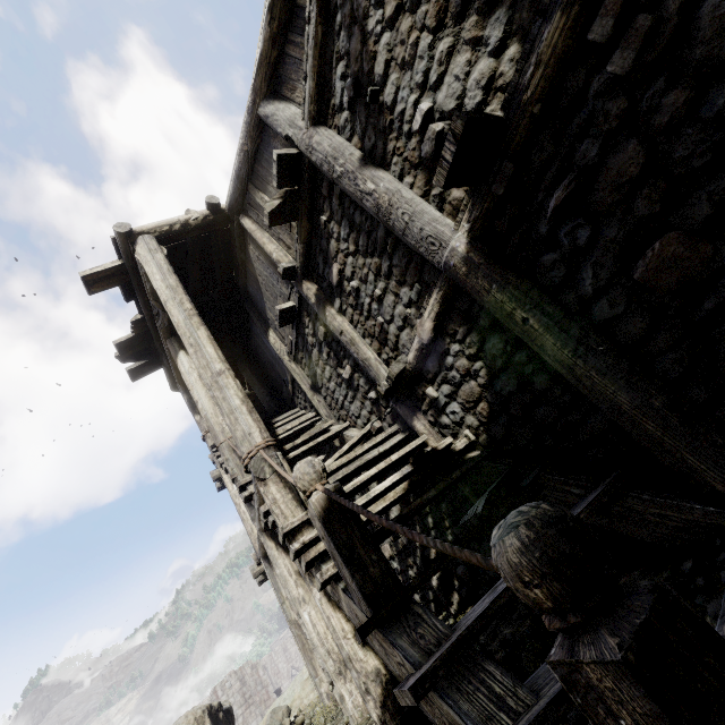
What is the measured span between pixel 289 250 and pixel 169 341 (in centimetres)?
376

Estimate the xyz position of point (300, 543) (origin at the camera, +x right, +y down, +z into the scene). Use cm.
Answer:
(-61, 178, 357)

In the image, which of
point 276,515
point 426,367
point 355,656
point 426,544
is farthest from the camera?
point 426,367

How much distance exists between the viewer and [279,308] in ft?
22.7

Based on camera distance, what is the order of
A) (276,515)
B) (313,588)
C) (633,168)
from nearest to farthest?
(633,168) → (313,588) → (276,515)

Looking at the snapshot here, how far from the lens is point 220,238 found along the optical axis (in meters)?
8.23

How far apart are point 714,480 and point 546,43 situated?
2945mm

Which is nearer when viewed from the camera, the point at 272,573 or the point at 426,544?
the point at 426,544

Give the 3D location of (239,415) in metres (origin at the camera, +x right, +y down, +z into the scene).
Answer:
(-1.59, 0.68, 4.69)

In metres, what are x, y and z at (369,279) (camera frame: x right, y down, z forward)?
(0.10, -1.13, 4.91)

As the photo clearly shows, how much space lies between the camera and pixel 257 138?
6.02m

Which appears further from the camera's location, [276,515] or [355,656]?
[276,515]

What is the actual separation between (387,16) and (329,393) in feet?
18.7

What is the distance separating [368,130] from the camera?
393cm

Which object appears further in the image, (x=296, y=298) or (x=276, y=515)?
(x=296, y=298)

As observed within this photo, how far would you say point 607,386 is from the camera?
104 inches

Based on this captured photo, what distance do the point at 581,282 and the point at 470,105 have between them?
1658mm

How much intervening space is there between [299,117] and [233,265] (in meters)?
5.26

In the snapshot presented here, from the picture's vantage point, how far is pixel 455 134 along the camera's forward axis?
8.38 ft

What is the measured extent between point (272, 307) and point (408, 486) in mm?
5776

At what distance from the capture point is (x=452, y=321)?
152 inches

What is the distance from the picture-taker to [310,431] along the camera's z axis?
25.0 ft

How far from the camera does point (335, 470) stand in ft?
16.7
